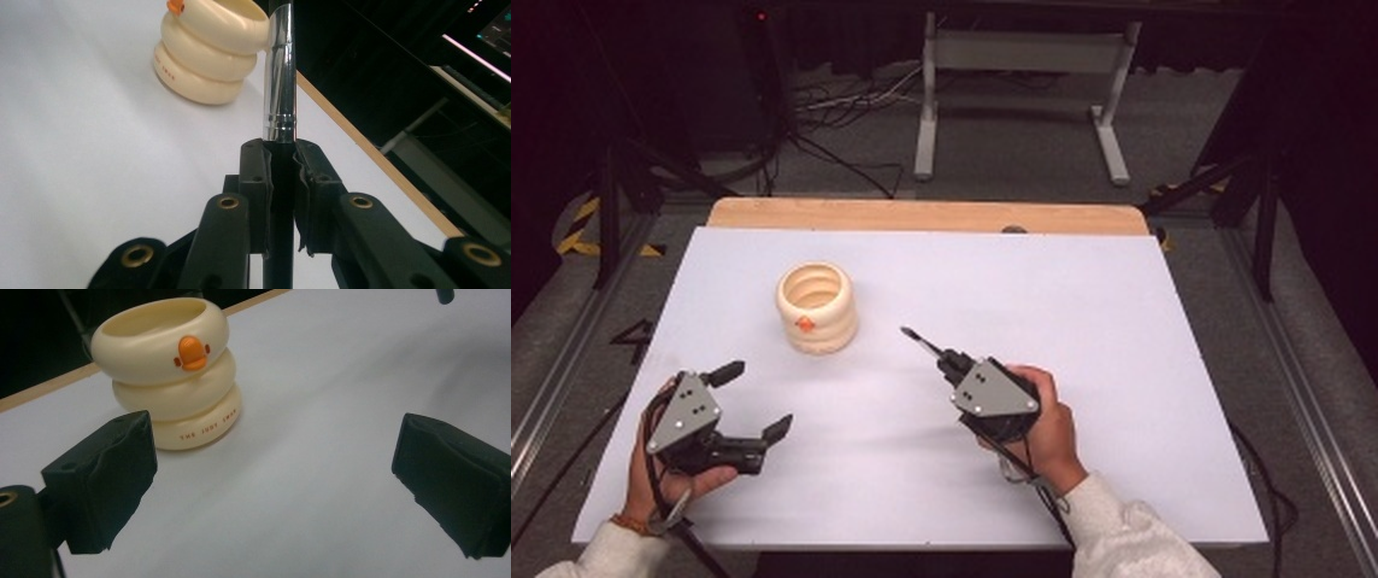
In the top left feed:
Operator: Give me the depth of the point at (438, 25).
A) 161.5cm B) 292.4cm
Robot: A)
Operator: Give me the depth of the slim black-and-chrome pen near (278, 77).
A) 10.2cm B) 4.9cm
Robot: A)
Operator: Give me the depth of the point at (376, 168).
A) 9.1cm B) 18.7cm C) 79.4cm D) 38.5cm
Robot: D)
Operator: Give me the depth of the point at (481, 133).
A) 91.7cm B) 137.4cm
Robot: B)
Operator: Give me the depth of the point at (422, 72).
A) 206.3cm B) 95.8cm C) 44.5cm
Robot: B)
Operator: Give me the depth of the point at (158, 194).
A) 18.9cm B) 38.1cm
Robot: A)
